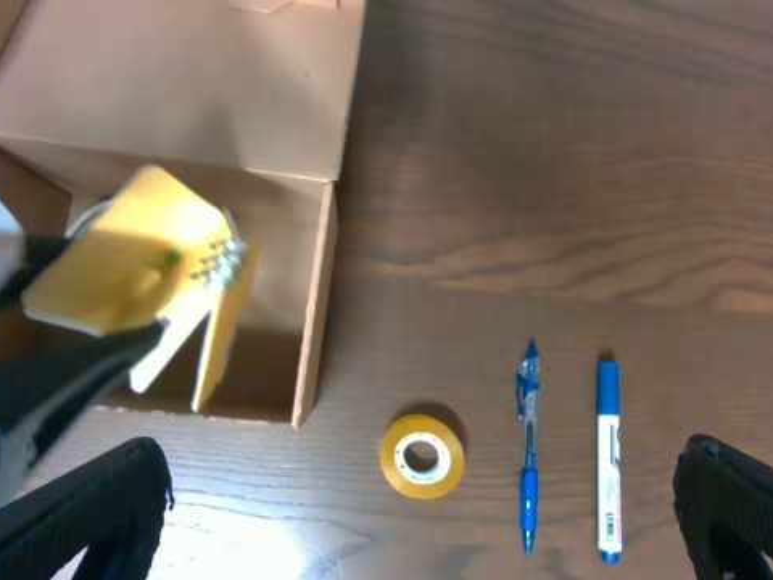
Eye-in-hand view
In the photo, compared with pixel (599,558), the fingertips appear higher.
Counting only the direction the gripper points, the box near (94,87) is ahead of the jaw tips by 23 centimeters.
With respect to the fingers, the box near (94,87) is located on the left.
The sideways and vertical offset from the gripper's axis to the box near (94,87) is 18 centimeters to the left and 5 centimeters up.
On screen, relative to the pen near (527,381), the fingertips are lower.
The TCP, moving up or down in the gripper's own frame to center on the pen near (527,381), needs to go 15 centimeters down.
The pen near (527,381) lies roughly 30 centimeters from the fingertips.
